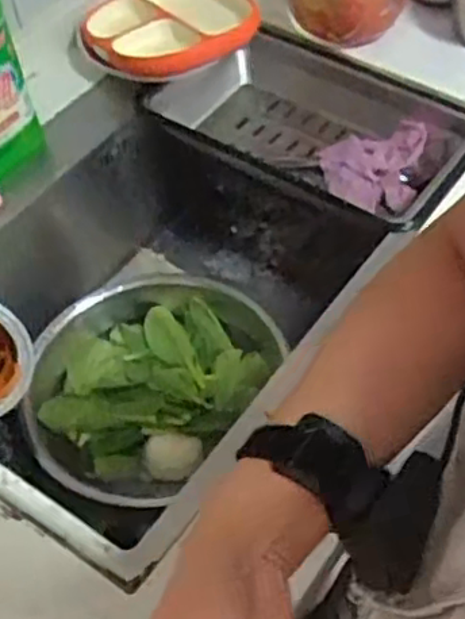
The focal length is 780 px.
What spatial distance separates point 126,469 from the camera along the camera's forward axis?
2.885ft

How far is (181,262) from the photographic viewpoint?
105.2 cm

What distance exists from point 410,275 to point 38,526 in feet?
1.303

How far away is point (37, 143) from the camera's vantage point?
90.0cm

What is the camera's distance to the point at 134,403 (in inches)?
35.28

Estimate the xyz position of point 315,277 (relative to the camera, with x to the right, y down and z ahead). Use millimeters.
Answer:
(111, -41, 1033)

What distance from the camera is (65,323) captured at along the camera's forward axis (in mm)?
913

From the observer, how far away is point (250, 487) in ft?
1.219

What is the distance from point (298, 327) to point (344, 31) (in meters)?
0.369

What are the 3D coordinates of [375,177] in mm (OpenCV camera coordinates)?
(164, -149, 897)

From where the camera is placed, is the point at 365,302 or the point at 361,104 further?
the point at 361,104

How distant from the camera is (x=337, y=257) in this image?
3.366 ft

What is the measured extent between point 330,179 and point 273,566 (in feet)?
2.063

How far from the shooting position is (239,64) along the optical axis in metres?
1.005

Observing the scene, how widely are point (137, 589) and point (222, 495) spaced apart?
0.281m

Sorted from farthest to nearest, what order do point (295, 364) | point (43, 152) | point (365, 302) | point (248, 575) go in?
point (43, 152)
point (295, 364)
point (365, 302)
point (248, 575)

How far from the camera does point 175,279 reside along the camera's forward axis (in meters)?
0.958

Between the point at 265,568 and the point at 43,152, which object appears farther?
the point at 43,152

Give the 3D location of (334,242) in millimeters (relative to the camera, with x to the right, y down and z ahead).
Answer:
(136, -87, 1030)

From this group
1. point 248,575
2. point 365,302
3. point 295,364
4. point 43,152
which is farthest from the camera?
point 43,152

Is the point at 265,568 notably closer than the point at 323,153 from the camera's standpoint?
Yes

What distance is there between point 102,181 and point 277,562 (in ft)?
2.251

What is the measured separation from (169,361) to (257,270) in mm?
179
